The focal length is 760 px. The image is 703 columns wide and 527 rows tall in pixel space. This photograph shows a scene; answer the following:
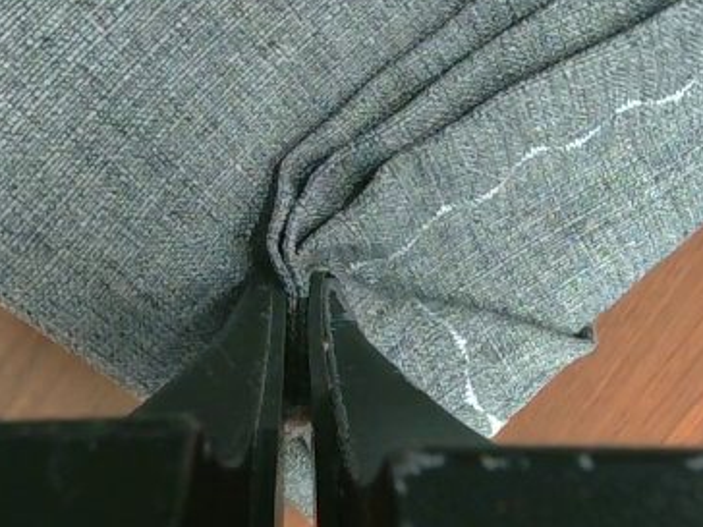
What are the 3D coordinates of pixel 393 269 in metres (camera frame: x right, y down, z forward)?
(0.009, 0.001, 0.162)

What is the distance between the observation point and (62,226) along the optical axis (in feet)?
0.438

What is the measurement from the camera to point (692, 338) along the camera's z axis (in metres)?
0.223

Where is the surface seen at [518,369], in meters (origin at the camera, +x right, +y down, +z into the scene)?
(0.038, 0.024, 0.181)

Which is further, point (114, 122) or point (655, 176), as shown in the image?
point (655, 176)

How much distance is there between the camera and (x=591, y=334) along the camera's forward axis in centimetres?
19.0

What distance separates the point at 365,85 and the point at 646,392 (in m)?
0.133

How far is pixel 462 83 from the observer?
14.9cm

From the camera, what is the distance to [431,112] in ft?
0.491

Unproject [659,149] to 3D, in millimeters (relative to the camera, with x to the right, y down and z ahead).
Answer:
(68, -26, 171)

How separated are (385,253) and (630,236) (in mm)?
60

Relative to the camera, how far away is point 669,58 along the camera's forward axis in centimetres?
16.1

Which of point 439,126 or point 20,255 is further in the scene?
point 439,126

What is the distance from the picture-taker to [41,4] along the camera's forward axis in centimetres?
11.8

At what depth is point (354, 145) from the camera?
14.6 cm

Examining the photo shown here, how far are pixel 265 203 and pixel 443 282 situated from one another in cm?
4.5

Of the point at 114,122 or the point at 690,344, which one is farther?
the point at 690,344

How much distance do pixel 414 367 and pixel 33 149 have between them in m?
0.092

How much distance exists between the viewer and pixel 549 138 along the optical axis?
0.160 meters

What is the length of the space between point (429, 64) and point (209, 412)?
0.090 m

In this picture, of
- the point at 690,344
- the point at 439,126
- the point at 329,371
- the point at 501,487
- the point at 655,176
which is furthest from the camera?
the point at 690,344

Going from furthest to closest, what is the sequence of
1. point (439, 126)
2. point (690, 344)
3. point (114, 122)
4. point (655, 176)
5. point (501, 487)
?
point (690, 344)
point (655, 176)
point (439, 126)
point (114, 122)
point (501, 487)

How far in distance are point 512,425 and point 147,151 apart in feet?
0.406
